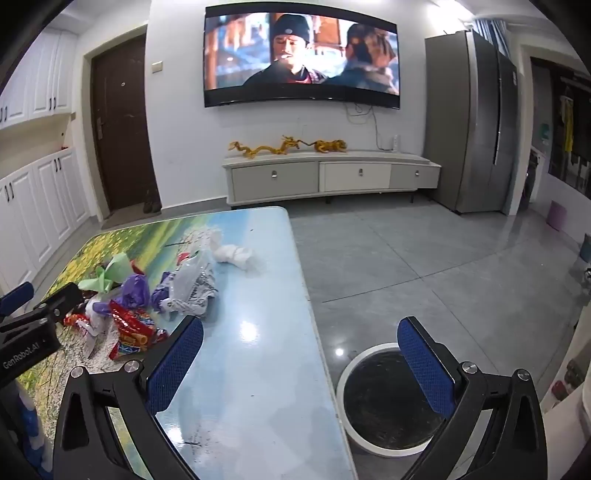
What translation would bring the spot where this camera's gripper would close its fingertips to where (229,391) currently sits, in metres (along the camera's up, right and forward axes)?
(-0.094, -0.068, 0.049)

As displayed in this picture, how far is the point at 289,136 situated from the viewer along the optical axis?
1.562 meters

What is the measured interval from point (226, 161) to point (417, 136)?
1.738 metres

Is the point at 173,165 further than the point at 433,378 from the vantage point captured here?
Yes

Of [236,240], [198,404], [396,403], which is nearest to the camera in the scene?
[198,404]

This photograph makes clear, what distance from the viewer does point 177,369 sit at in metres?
0.075

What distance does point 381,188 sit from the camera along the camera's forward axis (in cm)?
166.9

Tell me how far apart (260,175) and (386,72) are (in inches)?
53.87

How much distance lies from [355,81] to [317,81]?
308 millimetres

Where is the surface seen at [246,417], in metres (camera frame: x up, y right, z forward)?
(-0.144, -0.047, 0.158)

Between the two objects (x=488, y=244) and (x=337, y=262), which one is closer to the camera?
(x=337, y=262)

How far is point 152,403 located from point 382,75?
82.10 inches

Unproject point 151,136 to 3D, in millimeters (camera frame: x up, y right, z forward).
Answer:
(877, -1128, 1297)

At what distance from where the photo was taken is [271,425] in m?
0.152

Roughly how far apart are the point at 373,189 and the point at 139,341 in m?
1.748

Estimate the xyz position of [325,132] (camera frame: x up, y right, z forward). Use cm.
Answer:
(93.5, 19.7, 160.1)

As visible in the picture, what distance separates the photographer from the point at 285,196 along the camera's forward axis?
153.3 cm

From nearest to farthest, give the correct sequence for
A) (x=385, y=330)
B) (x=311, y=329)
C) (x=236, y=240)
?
(x=311, y=329), (x=236, y=240), (x=385, y=330)

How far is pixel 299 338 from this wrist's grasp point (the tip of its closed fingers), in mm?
118

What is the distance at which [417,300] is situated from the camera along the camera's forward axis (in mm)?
867

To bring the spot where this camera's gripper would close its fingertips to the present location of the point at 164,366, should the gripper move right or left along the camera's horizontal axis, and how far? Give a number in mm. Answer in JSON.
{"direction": "left", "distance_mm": 52}

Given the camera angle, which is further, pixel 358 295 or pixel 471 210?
pixel 471 210

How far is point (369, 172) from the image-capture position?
1573 millimetres

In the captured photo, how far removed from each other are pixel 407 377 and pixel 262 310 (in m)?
0.395

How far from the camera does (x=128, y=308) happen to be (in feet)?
0.802

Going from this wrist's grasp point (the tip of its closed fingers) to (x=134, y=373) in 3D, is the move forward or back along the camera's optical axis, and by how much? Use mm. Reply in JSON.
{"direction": "back", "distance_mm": 73}

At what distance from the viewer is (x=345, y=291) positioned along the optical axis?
3.066 feet
